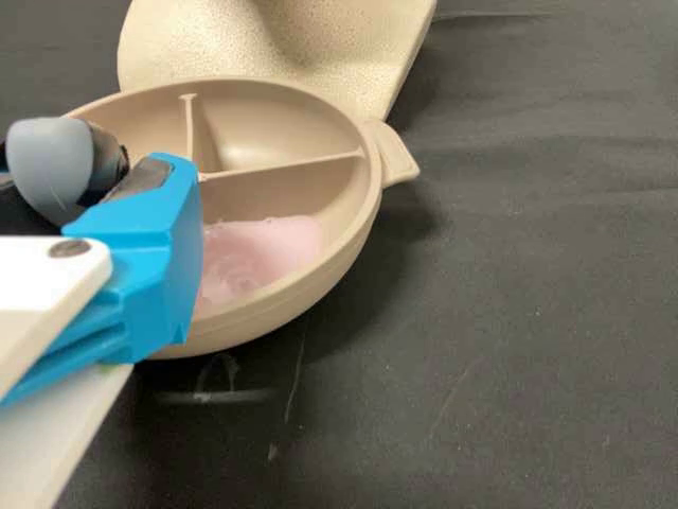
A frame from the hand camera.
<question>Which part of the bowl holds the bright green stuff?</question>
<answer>It's pale pink, in the front section.</answer>
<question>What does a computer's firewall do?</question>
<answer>It filters network traffic.</answer>
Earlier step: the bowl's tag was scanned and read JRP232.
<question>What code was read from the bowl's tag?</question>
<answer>The tag's code was JRP232.</answer>
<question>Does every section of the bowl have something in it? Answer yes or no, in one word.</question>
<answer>No</answer>
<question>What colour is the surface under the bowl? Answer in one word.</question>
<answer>Black</answer>
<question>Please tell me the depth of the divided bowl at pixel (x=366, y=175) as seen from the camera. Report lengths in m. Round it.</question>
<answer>0.21 m</answer>
